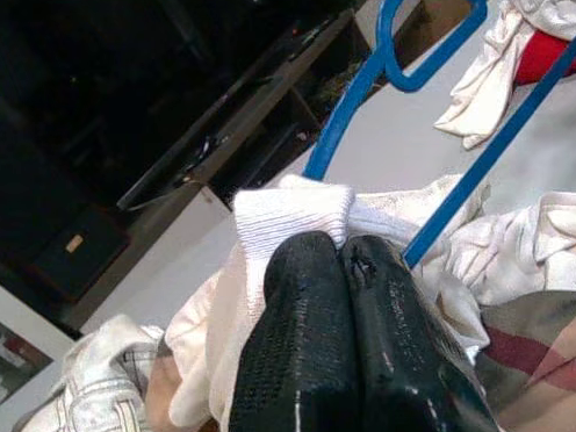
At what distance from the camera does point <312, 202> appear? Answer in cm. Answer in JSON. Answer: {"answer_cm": 10.8}
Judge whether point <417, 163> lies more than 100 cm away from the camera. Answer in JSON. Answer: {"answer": false}
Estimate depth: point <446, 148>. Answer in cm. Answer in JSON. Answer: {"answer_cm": 55.6}
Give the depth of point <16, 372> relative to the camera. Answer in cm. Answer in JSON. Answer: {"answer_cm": 129.6}
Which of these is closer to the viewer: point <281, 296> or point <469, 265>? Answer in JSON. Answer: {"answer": "point <281, 296>"}
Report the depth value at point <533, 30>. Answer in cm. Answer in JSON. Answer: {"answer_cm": 53.1}
